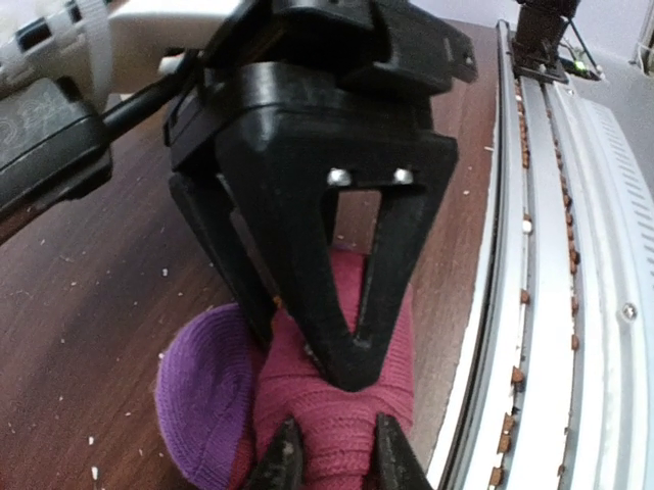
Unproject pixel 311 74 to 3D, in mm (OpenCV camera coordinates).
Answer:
(-5, -35, 61)

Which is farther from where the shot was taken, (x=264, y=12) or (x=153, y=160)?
(x=153, y=160)

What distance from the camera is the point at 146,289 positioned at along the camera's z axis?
0.542 feet

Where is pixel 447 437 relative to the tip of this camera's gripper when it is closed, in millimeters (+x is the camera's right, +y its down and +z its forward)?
(42, 19, 23)

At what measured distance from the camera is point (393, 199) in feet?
0.310

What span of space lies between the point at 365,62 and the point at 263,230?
0.040 meters

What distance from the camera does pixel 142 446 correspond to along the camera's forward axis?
0.378ft

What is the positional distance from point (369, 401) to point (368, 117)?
0.075 meters

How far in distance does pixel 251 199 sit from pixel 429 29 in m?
0.056

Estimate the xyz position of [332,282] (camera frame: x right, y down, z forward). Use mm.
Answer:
(-1, 6, 79)

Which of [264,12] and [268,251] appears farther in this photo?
[268,251]

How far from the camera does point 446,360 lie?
0.445 feet

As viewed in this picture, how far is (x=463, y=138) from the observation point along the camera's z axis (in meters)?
0.235

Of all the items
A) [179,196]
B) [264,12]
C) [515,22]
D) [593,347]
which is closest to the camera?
[264,12]

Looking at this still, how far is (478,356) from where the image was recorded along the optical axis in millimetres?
136

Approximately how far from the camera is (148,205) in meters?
0.207

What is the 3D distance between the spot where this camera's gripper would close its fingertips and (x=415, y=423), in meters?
0.042

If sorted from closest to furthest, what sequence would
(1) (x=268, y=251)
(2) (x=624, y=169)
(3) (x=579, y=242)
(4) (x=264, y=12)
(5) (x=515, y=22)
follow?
1. (4) (x=264, y=12)
2. (1) (x=268, y=251)
3. (3) (x=579, y=242)
4. (2) (x=624, y=169)
5. (5) (x=515, y=22)

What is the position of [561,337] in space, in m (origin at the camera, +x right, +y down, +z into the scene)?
(0.106, 0.039, 0.136)

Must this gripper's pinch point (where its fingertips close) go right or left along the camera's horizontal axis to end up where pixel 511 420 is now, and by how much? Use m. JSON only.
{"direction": "right", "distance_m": 0.072}

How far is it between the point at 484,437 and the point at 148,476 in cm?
13.8

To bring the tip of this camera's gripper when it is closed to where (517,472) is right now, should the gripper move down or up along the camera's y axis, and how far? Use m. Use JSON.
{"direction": "down", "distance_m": 0.032}

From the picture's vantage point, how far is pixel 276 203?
6.4cm

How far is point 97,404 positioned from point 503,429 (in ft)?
0.597

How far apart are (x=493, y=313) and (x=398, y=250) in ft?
0.275

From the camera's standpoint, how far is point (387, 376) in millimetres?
100
